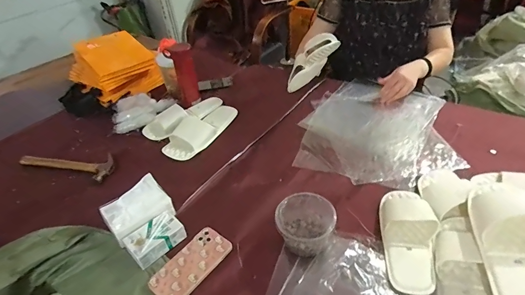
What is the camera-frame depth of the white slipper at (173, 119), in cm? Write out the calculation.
Edges: (144, 136), (215, 97)
True size across the view ≈ 26.3 cm
Size in the image = sqrt((215 - 144)^2 + (136 - 97)^2) = 81 px
Focal length ≈ 320 px
Depth = focal length * true size / size in the image = 320 * 26.3 / 81 = 103.9 cm
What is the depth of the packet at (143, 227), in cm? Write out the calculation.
Edges: (124, 193), (167, 252)
True size across the view ≈ 15.6 cm
Size in the image = sqrt((167 - 124)^2 + (252 - 193)^2) = 73 px
Depth = focal length * true size / size in the image = 320 * 15.6 / 73 = 68.4 cm
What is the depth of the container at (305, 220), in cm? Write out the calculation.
Edges: (305, 192), (305, 256)
True size across the view ≈ 13.1 cm
Size in the image = 256 - 192 = 64 px
Depth = focal length * true size / size in the image = 320 * 13.1 / 64 = 65.5 cm
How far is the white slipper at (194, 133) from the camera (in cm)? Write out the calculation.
Edges: (171, 158), (225, 105)
True size across the view ≈ 22.7 cm
Size in the image = sqrt((225 - 171)^2 + (158 - 105)^2) = 76 px
Depth = focal length * true size / size in the image = 320 * 22.7 / 76 = 95.6 cm
